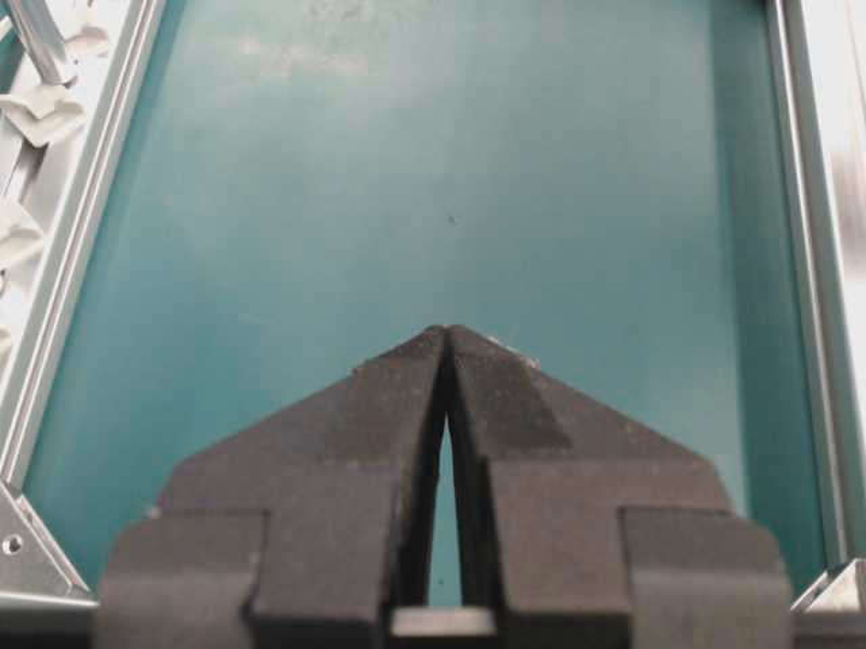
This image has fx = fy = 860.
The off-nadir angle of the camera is 26 deg.
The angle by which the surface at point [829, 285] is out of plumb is 3 deg.
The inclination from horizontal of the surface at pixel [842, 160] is 1 deg.
